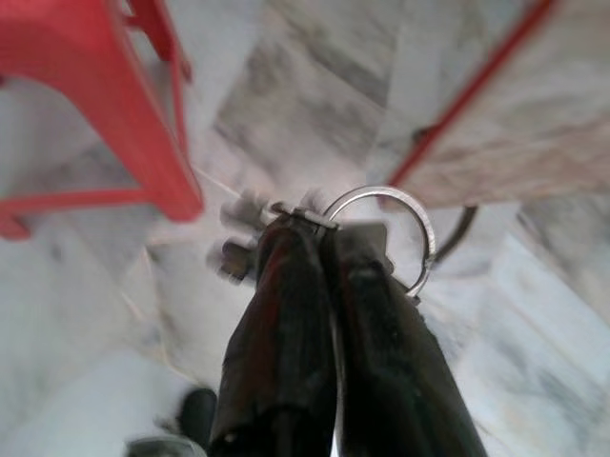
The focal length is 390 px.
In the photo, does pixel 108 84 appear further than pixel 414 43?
No

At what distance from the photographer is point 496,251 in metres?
0.781

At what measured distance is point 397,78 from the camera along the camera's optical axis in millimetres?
853

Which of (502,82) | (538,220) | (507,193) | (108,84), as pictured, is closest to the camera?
(502,82)

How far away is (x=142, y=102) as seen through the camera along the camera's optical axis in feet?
1.289

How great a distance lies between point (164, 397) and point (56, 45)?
1.756 ft

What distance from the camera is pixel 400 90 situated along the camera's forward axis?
847mm

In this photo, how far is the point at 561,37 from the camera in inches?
7.97

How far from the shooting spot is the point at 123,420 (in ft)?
1.988

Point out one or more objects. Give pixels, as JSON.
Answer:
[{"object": "ring", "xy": [404, 234]}]

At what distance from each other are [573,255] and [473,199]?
0.512 m

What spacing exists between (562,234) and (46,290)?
100.4 cm

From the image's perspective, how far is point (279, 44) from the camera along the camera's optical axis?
83.5cm

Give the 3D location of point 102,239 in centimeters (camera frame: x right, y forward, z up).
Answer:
(-34.7, 66.5, -3.3)

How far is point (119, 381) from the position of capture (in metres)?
0.618

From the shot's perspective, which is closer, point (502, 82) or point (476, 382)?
point (502, 82)

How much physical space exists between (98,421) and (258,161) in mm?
514

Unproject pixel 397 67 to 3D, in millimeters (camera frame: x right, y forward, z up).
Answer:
(214, 860, 344)
